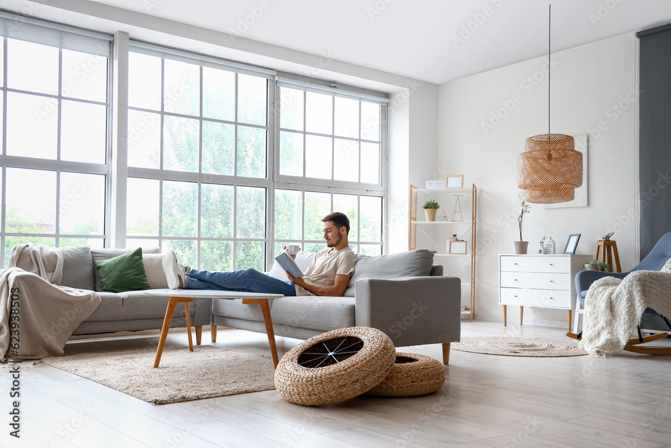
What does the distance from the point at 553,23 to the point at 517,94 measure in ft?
3.81

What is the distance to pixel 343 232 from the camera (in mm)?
4051

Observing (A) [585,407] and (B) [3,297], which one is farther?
(B) [3,297]

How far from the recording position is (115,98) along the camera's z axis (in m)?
5.22

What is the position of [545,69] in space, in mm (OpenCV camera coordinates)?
(2195, -1610, 6227)

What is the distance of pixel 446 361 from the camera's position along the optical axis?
3553mm

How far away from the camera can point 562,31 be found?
5.55 m

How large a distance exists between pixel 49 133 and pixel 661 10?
521 cm

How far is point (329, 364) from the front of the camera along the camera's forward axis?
270 cm

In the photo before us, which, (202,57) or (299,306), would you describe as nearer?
(299,306)

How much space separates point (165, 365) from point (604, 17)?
4578 millimetres

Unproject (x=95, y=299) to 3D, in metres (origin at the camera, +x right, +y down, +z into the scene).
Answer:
(-1.57, 0.50, 3.91)

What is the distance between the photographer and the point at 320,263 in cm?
409

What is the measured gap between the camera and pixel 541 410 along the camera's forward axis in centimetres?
241

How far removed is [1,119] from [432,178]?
181 inches

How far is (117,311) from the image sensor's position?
13.2 feet

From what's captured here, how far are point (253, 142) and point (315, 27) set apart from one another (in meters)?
1.31

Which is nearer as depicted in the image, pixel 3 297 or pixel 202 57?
pixel 3 297

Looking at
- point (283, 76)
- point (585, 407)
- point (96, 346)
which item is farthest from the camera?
point (283, 76)

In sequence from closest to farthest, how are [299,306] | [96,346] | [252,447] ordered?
1. [252,447]
2. [299,306]
3. [96,346]

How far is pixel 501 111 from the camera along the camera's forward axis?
260 inches

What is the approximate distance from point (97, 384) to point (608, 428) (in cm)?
223

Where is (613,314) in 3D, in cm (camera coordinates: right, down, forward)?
(184, 59, 395)
